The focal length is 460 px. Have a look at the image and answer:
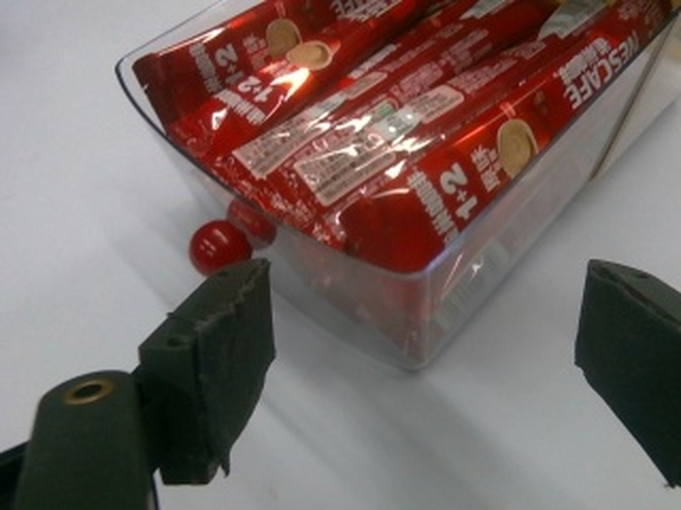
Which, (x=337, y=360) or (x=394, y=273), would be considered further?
(x=337, y=360)

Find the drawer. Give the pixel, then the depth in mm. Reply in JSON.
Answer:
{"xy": [433, 319], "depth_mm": 122}

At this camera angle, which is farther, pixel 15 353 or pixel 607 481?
pixel 15 353

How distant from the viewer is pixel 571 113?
0.125m

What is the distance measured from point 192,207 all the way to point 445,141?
0.385ft

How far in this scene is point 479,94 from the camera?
13.3 cm

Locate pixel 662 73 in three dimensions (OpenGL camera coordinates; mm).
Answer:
(111, 63, -148)

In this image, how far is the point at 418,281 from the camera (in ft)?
0.329

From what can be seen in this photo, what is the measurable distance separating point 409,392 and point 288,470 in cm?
4.1

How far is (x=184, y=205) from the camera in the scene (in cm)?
19.4

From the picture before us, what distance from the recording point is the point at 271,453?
0.129 metres

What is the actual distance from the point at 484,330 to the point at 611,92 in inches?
3.33

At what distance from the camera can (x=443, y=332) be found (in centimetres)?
13.5

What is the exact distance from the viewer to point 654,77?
0.142m

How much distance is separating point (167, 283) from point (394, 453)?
0.318ft

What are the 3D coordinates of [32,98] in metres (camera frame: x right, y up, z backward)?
(-0.154, 0.079, -0.247)

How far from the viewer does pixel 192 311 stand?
0.075 meters

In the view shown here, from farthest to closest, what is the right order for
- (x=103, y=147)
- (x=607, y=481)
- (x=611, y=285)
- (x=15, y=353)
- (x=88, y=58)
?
(x=88, y=58), (x=103, y=147), (x=15, y=353), (x=607, y=481), (x=611, y=285)
